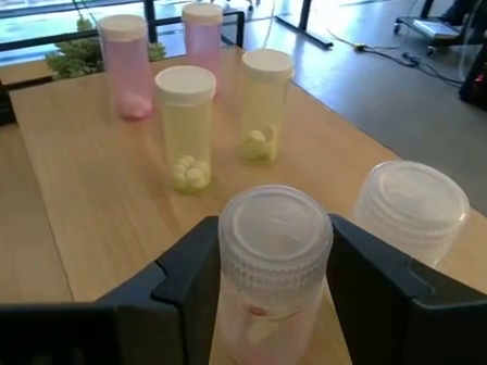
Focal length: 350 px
Prompt: What's the z-distance of the cap at (274, 224) from the camera, in inches? A rough figure will do. Digits only.
Response: 4

Prompt: Hey, how wide's the pink bottle at (122, 27), in inches? A rough figure will do. Digits only.
Response: 1

